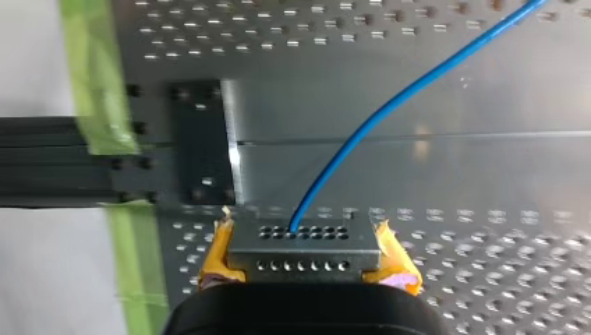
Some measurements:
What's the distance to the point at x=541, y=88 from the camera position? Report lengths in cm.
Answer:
Close to 26.2 cm.
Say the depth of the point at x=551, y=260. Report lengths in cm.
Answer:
Roughly 28.3 cm from the viewpoint.
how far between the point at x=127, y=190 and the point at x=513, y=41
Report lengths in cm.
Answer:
Around 31.8 cm.
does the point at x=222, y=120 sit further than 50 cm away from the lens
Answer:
No
